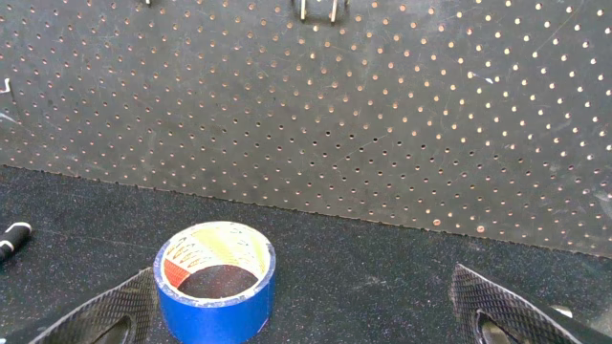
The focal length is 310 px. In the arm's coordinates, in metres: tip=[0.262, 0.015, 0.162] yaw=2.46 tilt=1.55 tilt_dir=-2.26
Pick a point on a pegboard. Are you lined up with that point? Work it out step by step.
Pegboard: pixel (383, 124)
Spot straight below the gripper: below the image
Error right in the image ≈ 0.083 m
Error up in the image ≈ 0.240 m
Image right, in the arm's axes = (cos(yaw), sin(yaw)) = (cos(2.46), sin(2.46)) = (-0.777, 0.630)
Image up, in the arm's axes = (-sin(yaw), cos(yaw)) = (-0.630, -0.777)
Move = error right * image right + error up * image up = 0.083 * (-0.777, 0.630) + 0.240 * (-0.630, -0.777) = (-0.216, -0.134) m
New position = tip + move = (0.262, 0.015) + (-0.216, -0.134) = (0.046, -0.119) m
Distance to move = sqrt((-0.216)^2 + (-0.134)^2) = 0.254 m
Lined up (within 0.02 m)? 0.254 >= 0.02, so no
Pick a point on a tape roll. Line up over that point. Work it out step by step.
Tape roll: pixel (215, 286)
Spot straight below the gripper: below the image
Error right in the image ≈ -0.066 m
Error up in the image ≈ 0.121 m
Image right, in the arm's axes = (cos(yaw), sin(yaw)) = (cos(2.46), sin(2.46)) = (-0.777, 0.630)
Image up, in the arm's axes = (-sin(yaw), cos(yaw)) = (-0.630, -0.777)
Move = error right * image right + error up * image up = -0.066 * (-0.777, 0.630) + 0.121 * (-0.630, -0.777) = (-0.025, -0.136) m
New position = tip + move = (0.262, 0.015) + (-0.025, -0.136) = (0.237, -0.121) m
Distance to move = sqrt((-0.025)^2 + (-0.136)^2) = 0.138 m
Lined up before the move (within 0.02 m)? 0.138 >= 0.02, so no
